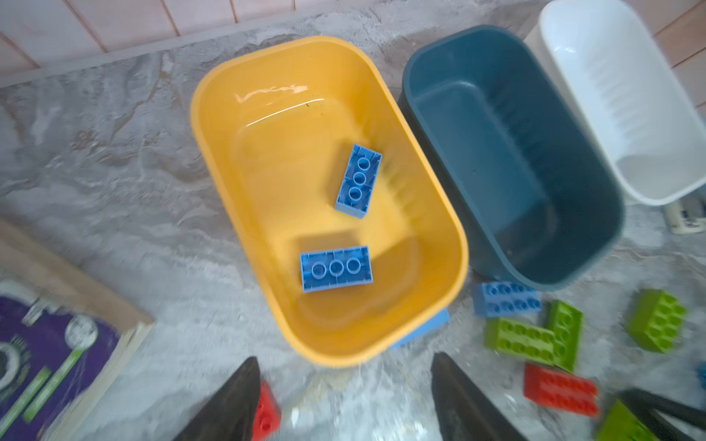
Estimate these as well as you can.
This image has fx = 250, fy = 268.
<question>If the left arm grips the yellow tub at pixel (285, 106) across its width and the right arm grips the blue brick at pixel (337, 268) the same way, which arm's gripper is open narrower, left arm or right arm?
Options: right arm | left arm</question>
<answer>right arm</answer>
<question>Which is nearer the left edge of the frame, the blue brick at pixel (337, 268) or the green lego at pixel (518, 339)?
Options: the blue brick | the green lego</question>
<answer>the blue brick</answer>
<question>If the picture were rotated 90 degrees to the left, would the blue brick at pixel (337, 268) sit above or below the green lego at pixel (518, 339)?
Options: above | below</question>
<answer>below</answer>
<question>If the dark teal plastic tub at pixel (528, 182) slid sideways at a constant speed, which way, right or left, would get it out of the photo later?
Options: left | right</question>
<answer>left</answer>
